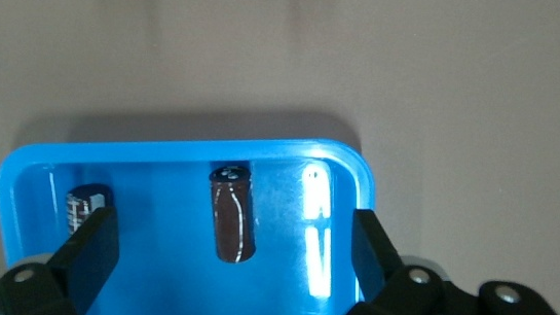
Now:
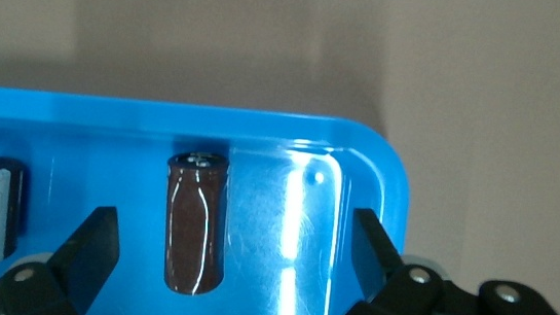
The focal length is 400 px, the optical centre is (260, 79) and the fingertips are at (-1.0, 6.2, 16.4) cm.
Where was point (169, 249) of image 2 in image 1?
[216, 235]
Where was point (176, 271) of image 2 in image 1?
[223, 248]
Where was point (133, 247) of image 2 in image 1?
[190, 234]
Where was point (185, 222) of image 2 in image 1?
[225, 217]
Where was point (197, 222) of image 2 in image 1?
[234, 217]
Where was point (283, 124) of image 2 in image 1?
[284, 146]
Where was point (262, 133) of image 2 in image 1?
[270, 153]
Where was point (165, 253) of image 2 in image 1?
[215, 237]
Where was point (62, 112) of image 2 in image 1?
[127, 155]
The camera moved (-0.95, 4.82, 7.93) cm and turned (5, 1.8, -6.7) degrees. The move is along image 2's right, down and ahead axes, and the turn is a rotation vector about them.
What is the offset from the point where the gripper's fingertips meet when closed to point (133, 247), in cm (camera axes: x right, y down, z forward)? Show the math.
Match in image 1: (190, 234)
Lens distortion: small, but the shift is too small to rely on once the turn is undone
Depth by eye: about 21.5 cm
Right of the camera = (x - centre x) * depth / focal length = (133 - 260) * 21.5 / 400 = -6.8 cm
Down from the camera = (y - centre y) * depth / focal length = (247 - 79) * 21.5 / 400 = 9.0 cm
Offset = (right, down, depth) - fingertips = (-6.8, 9.0, 21.5) - (-1.0, 6.2, 16.4) = (-5.8, 2.8, 5.1) cm
Between the fingers? no
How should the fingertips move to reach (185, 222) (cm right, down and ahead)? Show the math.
Match in image 1: (225, 217)
Lens distortion: small
Corrected for the turn = (225, 217) rotated by (-5, -1.8, 6.7) degrees = (192, 252)
Disparity in y = 252 - 222 = 30 px
Pixels from centre = 252 - 79 = 173 px
Depth = (focal length * move down - pixels from centre * move ahead) / disparity = (400 * 4.82 - 173 * 7.93) / 30 = (1928 - 1371.89) / 30 = 556.11 / 30 = 18.5 cm
Right of the camera = (x - centre x) * depth / focal length = (185 - 260) * 18.5 / 400 = -3.5 cm
Down from the camera = (y - centre y) * depth / focal length = (222 - 79) * 18.5 / 400 = 6.6 cm
Offset = (right, down, depth) - fingertips = (-3.5, 6.6, 18.5) - (-1.0, 6.2, 16.4) = (-2.5, 0.4, 2.1) cm
Between the fingers? no
